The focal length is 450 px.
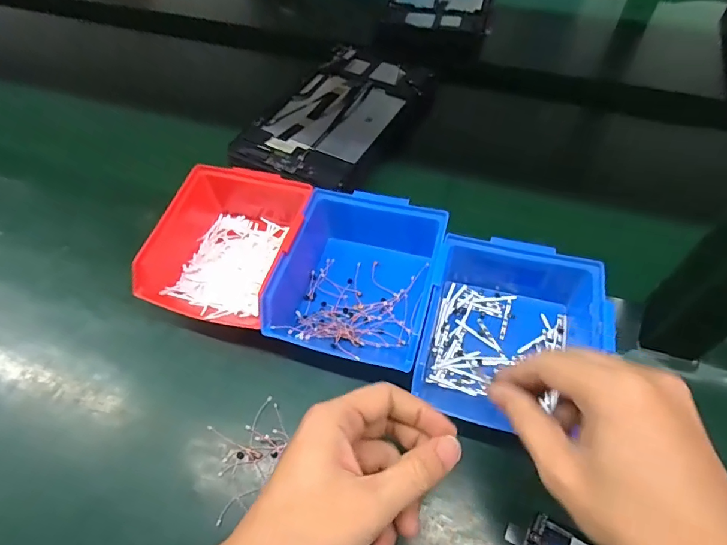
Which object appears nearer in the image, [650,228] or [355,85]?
[650,228]

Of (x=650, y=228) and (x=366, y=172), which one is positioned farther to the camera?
(x=366, y=172)

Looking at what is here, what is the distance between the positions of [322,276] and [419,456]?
0.210 m

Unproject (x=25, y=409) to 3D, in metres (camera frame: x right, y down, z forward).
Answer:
(-0.279, 0.113, 0.368)

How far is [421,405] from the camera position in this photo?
26.7 centimetres

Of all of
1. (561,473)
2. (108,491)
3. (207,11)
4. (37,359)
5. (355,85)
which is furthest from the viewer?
(207,11)

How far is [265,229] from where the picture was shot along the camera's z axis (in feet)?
1.463

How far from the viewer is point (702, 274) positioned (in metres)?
0.291

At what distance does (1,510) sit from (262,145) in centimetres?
39.2

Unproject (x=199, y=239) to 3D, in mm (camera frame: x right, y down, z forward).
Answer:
(-160, -32, 434)

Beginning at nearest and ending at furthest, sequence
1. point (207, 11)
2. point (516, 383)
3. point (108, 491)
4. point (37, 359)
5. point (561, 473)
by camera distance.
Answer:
point (561, 473)
point (516, 383)
point (108, 491)
point (37, 359)
point (207, 11)

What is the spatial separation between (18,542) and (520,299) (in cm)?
42.2

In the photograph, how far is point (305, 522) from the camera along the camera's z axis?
0.210m

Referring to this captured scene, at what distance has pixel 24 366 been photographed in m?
0.382

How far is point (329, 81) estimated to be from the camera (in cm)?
56.8

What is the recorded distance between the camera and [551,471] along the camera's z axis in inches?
8.61

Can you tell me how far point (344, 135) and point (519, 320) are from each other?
0.926 feet

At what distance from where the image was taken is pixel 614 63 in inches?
32.82

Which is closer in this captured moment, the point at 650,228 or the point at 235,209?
the point at 650,228

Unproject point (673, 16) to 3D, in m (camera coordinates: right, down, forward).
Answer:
(0.515, -0.425, 0.739)

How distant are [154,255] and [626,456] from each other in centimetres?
35.6

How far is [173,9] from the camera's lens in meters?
1.552

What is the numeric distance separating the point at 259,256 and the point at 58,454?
0.722 ft
